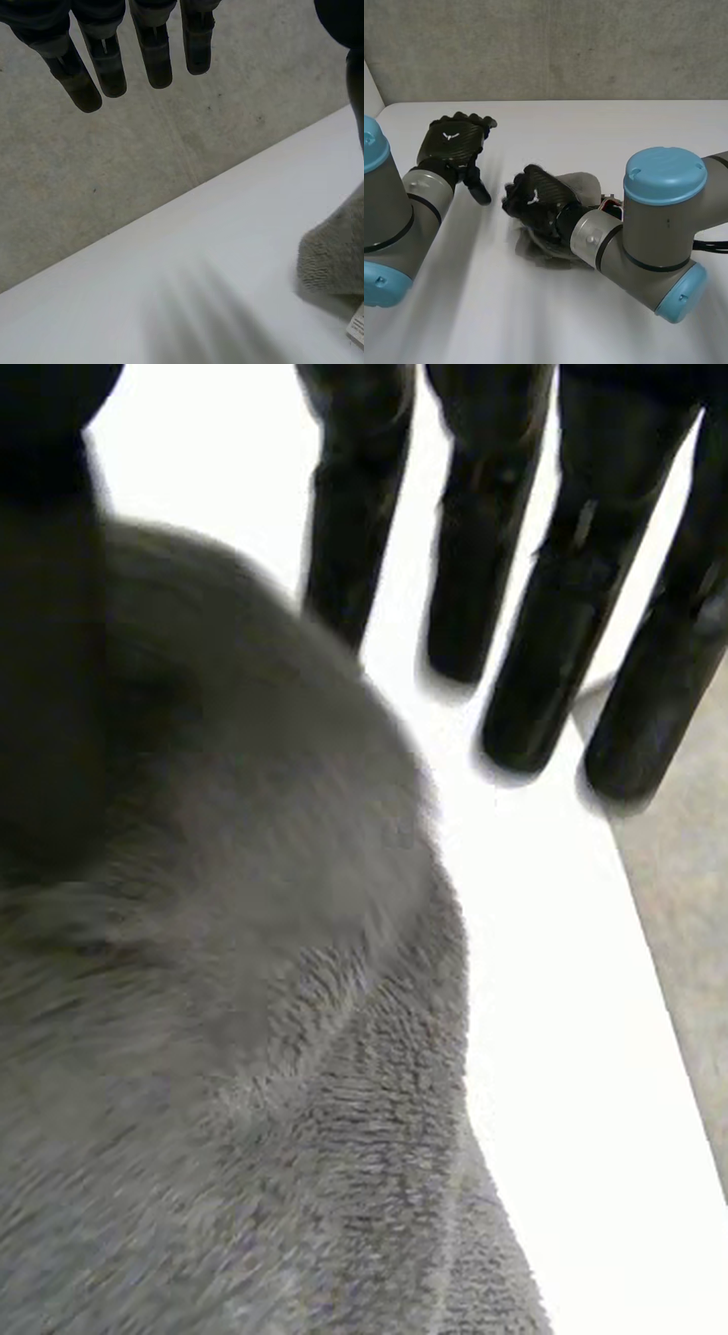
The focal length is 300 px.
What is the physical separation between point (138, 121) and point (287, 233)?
1.352 feet

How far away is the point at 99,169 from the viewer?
0.644 metres

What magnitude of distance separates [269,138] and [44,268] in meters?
0.593

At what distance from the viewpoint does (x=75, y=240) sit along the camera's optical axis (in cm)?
65.3

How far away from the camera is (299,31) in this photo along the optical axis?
0.716 meters

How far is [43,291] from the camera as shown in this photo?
21.09 inches

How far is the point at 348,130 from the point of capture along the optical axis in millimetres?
611

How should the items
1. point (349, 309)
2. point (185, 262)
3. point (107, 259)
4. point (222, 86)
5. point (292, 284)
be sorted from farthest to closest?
point (222, 86) → point (107, 259) → point (185, 262) → point (292, 284) → point (349, 309)

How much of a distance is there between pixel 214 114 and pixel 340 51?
0.401 m

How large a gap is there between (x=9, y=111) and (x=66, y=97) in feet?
0.341

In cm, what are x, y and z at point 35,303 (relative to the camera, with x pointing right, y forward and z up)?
(-23.9, 50.4, -19.9)

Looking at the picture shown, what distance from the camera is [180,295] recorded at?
13.71 inches

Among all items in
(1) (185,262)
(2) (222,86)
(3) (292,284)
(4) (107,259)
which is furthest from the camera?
(2) (222,86)

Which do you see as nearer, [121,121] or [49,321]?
[49,321]

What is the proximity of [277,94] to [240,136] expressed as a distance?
0.478 ft

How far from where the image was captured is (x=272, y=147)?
73.5 cm

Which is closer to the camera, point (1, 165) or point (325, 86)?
point (1, 165)

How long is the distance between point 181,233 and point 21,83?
0.412 meters

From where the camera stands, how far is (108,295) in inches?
16.47

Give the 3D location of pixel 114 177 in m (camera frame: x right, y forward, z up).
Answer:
(-0.145, 0.654, 0.009)

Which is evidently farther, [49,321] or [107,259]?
[107,259]

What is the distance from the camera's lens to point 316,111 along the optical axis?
0.767 metres

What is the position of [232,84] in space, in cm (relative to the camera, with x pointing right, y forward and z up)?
(11.9, 69.2, 22.9)
